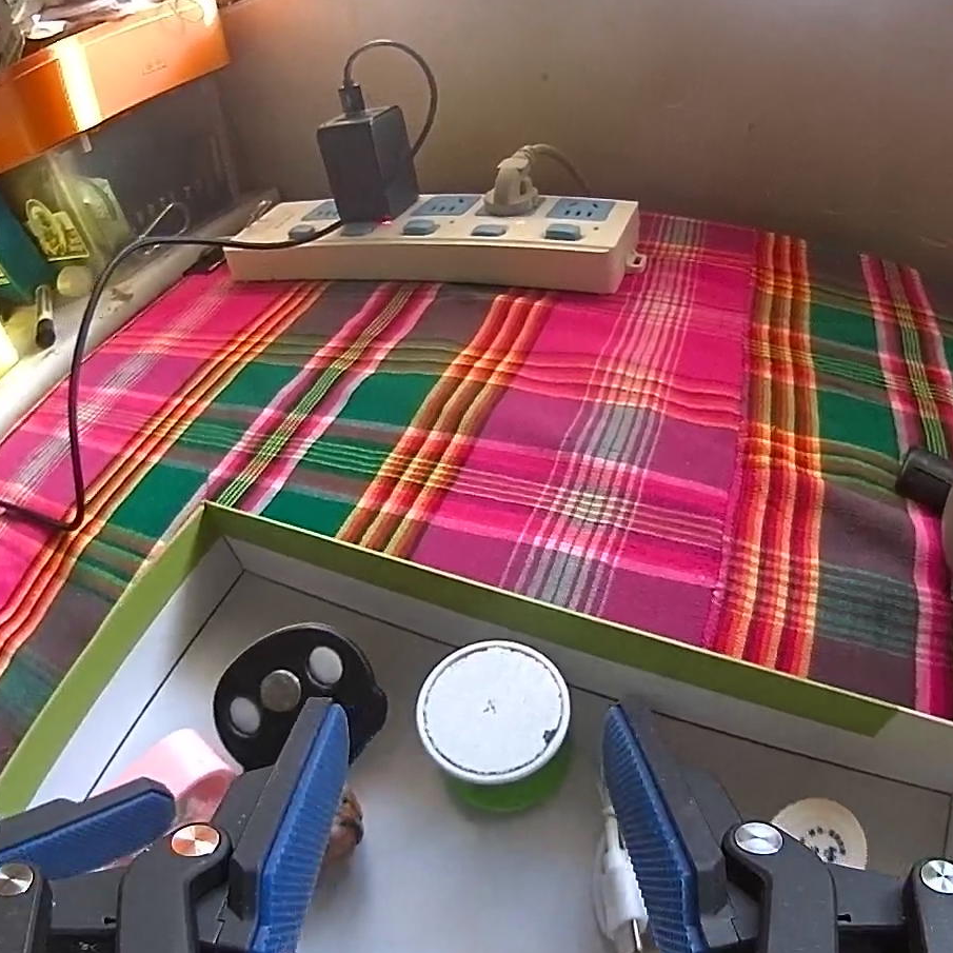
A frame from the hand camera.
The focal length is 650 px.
Jaw opening for the white lid @ <494, 708>?
(A) 6.6 cm
(B) 3.4 cm
(C) 1.7 cm
B
Please tell me the depth of the pink roll @ <196, 774> as seen from the camera.
(A) 7.3 cm
(B) 15.0 cm
(C) 31.0 cm
(D) 63.9 cm
B
I'd like the distance from the camera to the power strip @ <570, 241>.
(A) 29.4 cm
(B) 53.2 cm
A
From the camera, how far is the white lid @ <494, 708>?
(A) 7.8 cm
(B) 13.9 cm
B
